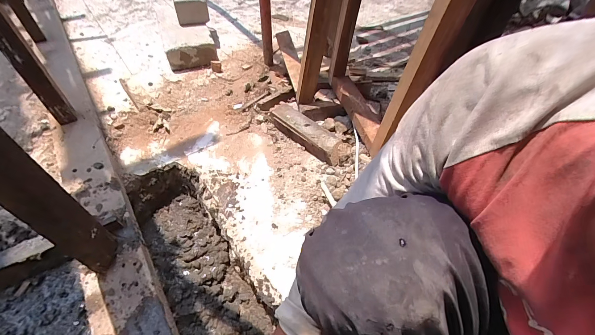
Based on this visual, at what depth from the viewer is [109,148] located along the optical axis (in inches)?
33.40

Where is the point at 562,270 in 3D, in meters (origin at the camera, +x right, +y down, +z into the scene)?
(0.179, 0.069, 0.186)

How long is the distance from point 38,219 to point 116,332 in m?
0.234

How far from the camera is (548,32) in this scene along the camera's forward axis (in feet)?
0.649

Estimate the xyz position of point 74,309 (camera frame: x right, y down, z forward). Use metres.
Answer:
(-0.547, 0.348, 0.695)

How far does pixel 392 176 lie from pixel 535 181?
0.126 meters

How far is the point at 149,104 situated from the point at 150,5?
3.311ft

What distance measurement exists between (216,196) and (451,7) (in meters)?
0.662

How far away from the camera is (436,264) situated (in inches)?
7.23

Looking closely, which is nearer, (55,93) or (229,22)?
(55,93)

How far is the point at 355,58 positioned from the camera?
1.254 m

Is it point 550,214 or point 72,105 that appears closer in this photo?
point 550,214

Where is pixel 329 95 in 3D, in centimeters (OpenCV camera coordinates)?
(11.5, -26.1, 101.3)

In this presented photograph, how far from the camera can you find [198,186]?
0.814m

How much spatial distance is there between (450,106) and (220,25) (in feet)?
4.903

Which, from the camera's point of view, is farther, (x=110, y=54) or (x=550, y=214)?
(x=110, y=54)

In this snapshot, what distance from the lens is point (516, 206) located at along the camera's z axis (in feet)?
0.666

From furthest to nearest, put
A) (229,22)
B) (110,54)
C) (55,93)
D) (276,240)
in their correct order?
(229,22), (110,54), (55,93), (276,240)

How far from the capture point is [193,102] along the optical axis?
102.3 cm

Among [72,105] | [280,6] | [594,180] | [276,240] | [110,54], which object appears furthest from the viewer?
[280,6]

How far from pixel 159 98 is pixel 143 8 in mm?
909

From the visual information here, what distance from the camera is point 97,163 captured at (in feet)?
2.459

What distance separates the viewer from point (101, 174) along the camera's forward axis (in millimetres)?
723
